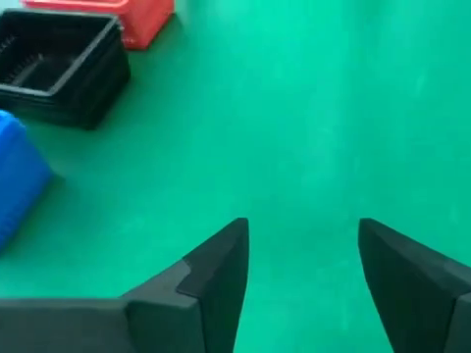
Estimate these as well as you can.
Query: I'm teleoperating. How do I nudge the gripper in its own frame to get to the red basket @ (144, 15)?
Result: 16.1 centimetres to the left, 11.1 centimetres up, 31.5 centimetres forward
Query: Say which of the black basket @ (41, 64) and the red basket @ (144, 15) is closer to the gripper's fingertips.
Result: the red basket
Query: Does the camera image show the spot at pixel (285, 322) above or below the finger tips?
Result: below
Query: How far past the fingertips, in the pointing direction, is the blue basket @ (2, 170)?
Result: 14.1 centimetres
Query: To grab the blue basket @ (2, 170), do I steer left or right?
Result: left
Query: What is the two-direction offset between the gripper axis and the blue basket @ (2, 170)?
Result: 22.6 centimetres to the left, 2.3 centimetres down
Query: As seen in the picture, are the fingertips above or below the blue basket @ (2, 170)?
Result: below
